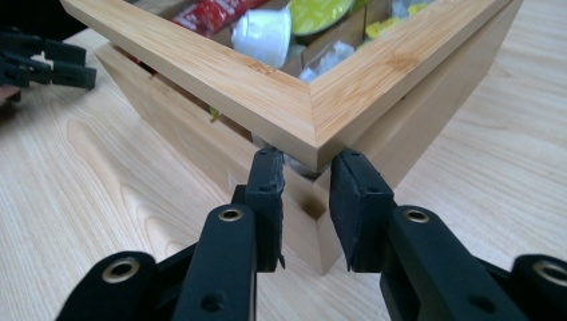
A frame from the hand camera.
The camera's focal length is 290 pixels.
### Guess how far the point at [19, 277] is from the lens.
19.9 cm

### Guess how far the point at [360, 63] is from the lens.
12.3 cm

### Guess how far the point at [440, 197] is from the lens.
19.0 cm

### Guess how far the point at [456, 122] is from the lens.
22.4 cm

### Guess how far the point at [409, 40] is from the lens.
13.8 cm

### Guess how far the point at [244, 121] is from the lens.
11.3 cm

